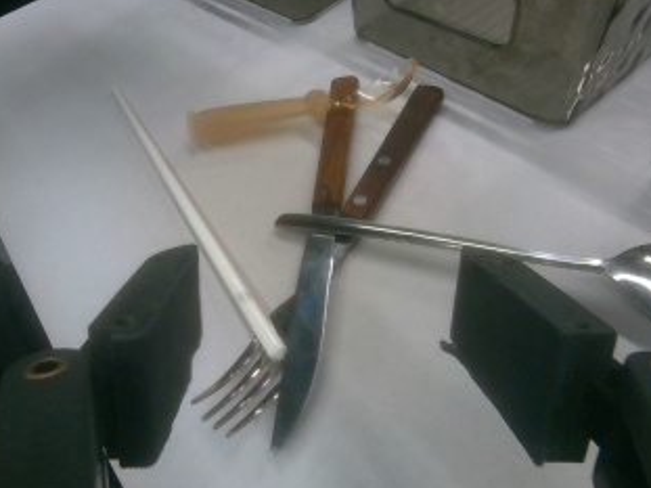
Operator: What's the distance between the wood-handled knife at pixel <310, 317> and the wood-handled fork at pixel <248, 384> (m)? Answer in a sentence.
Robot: They're about 0.036m apart.
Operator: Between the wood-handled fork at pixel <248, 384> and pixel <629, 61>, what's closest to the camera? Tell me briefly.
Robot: Closer: the wood-handled fork at pixel <248, 384>
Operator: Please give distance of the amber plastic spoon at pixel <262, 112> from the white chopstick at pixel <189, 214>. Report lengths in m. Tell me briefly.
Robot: Just about 0.069m.
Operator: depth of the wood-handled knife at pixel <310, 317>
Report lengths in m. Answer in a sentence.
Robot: That's 0.181m.
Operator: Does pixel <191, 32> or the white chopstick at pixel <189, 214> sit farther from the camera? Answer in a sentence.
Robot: It would be pixel <191, 32>.
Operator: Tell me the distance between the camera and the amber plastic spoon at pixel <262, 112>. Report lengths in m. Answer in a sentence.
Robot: It's 0.248m away.
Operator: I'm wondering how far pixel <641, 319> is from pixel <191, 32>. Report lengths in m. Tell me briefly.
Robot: ~0.334m
